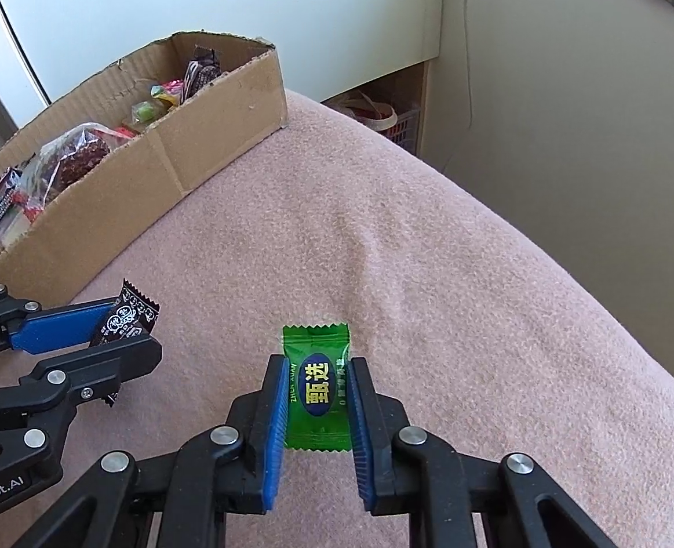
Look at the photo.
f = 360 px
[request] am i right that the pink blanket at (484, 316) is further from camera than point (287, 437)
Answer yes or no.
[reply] yes
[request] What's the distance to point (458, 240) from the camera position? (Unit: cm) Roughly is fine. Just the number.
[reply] 18
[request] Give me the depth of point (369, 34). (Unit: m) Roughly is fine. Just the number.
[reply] 0.46
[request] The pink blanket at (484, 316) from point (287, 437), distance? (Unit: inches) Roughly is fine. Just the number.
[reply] 4
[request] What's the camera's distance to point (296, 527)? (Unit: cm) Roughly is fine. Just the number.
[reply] 11
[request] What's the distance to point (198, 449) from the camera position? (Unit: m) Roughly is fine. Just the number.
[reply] 0.07
